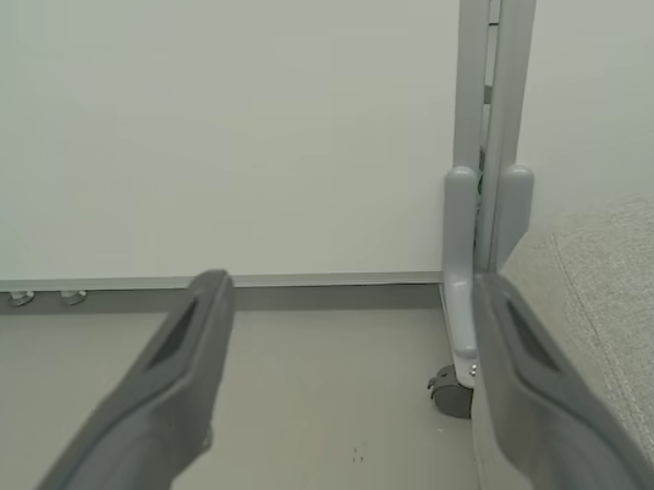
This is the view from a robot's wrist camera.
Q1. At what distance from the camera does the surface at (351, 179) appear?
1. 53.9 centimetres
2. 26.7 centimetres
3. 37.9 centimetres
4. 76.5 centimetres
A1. 4

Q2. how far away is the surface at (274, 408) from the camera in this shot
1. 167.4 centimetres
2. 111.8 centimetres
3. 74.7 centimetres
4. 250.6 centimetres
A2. 3

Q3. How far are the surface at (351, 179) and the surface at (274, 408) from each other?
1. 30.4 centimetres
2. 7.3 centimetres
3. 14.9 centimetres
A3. 1

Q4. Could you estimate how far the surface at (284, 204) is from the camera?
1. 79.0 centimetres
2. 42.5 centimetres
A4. 1

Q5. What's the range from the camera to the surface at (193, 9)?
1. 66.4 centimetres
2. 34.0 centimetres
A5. 1

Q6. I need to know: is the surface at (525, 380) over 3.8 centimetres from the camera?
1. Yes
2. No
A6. 1

